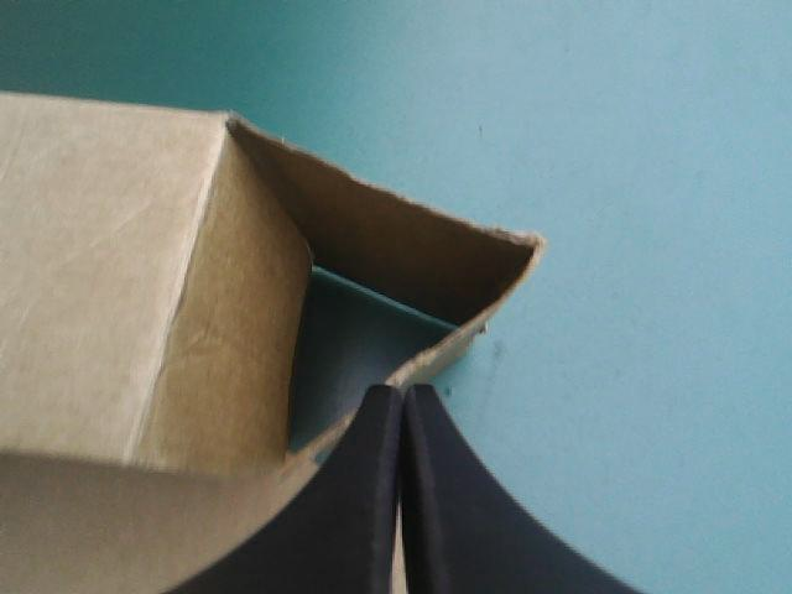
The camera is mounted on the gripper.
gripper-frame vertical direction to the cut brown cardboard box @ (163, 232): Up
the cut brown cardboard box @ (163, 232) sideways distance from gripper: Left: 7cm
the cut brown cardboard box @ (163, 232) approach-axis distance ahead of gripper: 6cm
